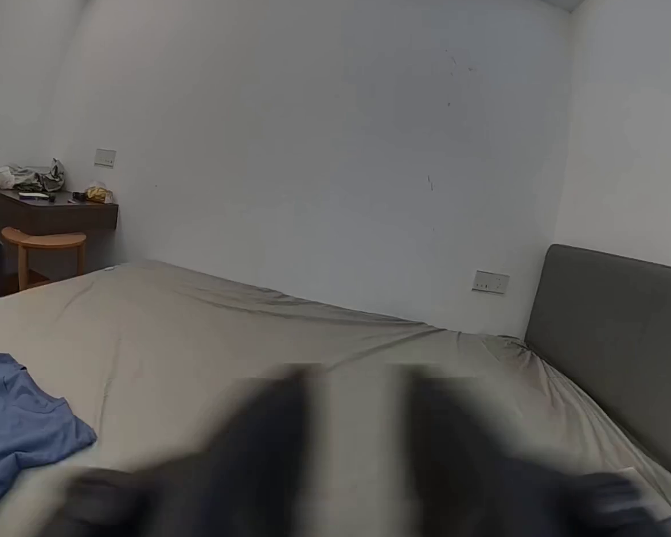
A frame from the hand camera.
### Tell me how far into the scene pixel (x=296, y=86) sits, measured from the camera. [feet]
That's 4.5 ft.

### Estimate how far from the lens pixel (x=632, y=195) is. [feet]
Estimated at 2.7 ft.

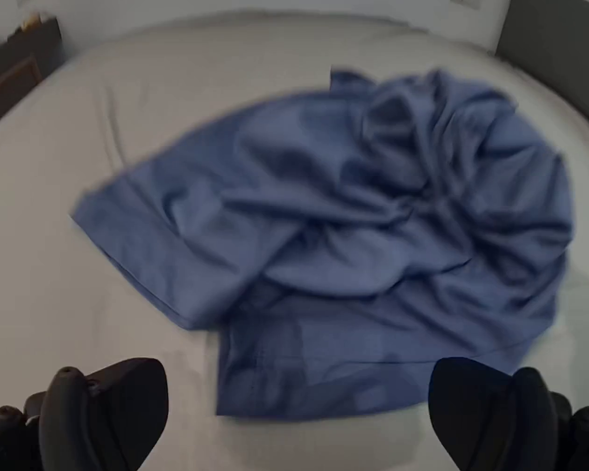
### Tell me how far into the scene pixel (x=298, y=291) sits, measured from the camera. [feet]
That's 0.5 ft.

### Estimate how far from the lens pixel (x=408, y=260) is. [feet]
Estimated at 0.5 ft.

